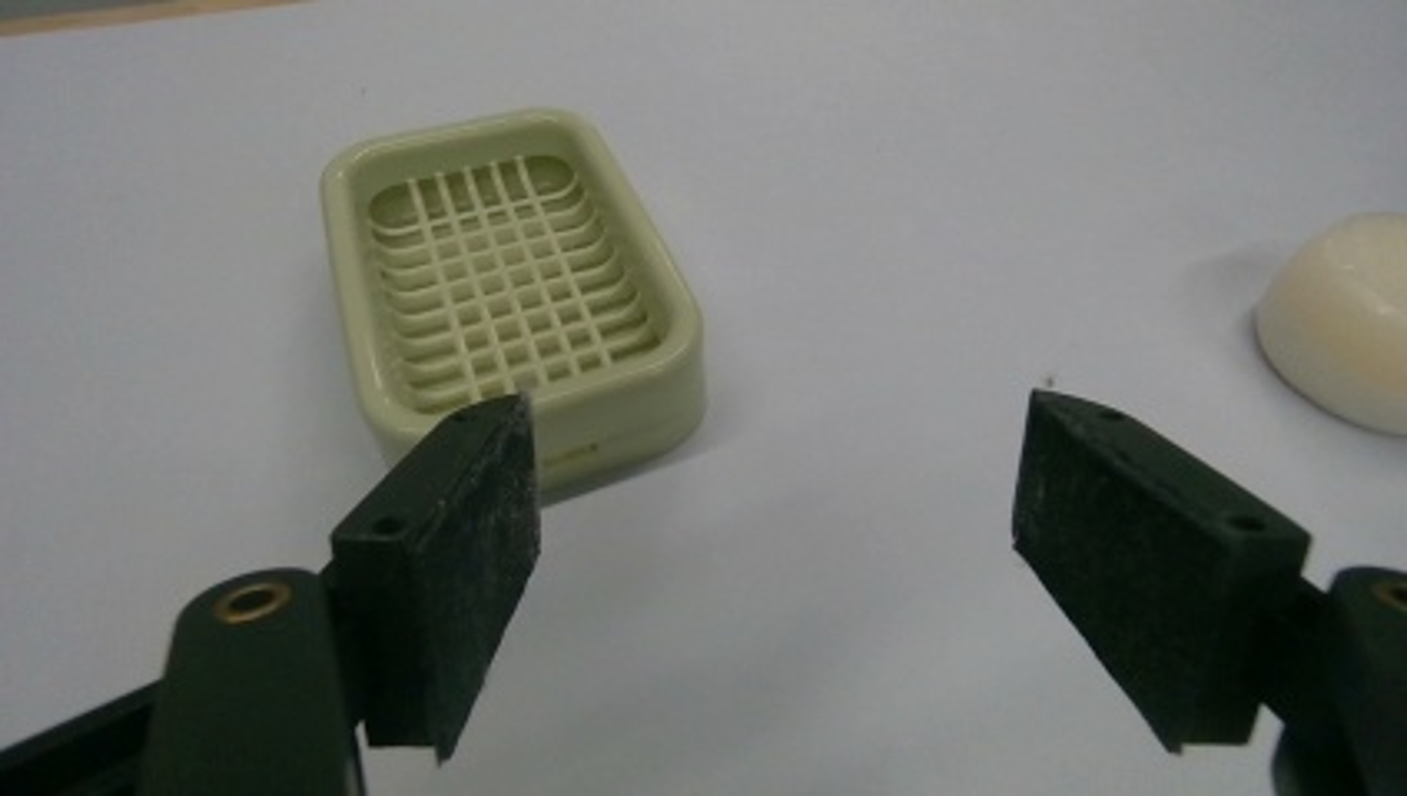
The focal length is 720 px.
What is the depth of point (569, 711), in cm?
15.4
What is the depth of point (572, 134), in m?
0.232
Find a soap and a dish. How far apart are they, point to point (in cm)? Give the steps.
Soap: at (1345, 323), depth ≈ 19.6 cm
Dish: at (516, 270), depth ≈ 20.9 cm
Offset in the image plane ≈ 23.2 cm
Depth offset = 20.9 - 19.6 = 1.3 cm
Distance = √(offset in the image plane² + depth offset²) = √(23.2² + 1.3²) = 23.2 cm
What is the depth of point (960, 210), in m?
0.261
